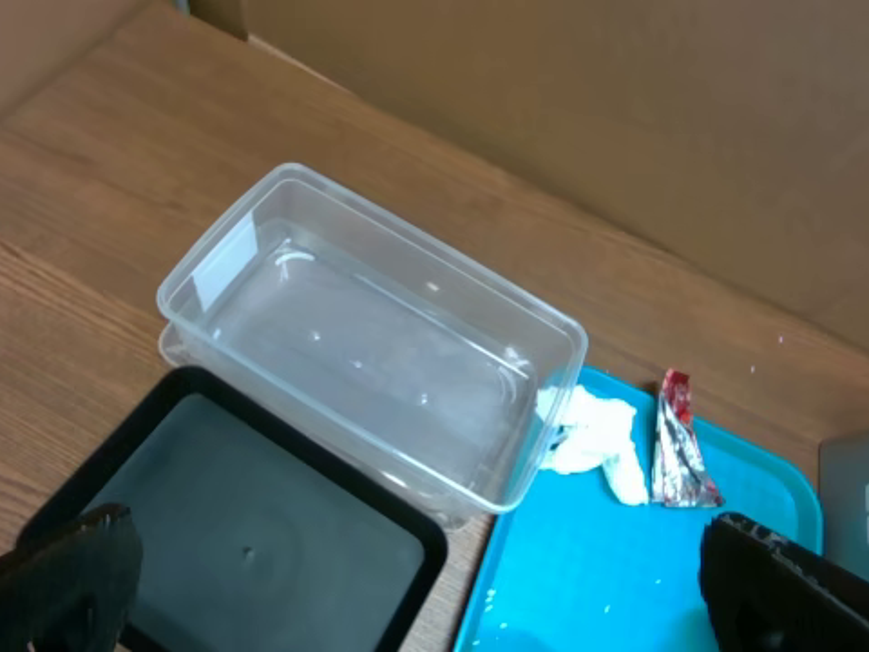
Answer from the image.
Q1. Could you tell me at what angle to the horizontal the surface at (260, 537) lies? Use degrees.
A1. 1

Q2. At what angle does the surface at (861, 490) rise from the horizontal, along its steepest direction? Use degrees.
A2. 87

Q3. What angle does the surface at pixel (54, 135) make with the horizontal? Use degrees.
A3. 0

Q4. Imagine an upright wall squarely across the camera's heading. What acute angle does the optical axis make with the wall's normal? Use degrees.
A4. 59

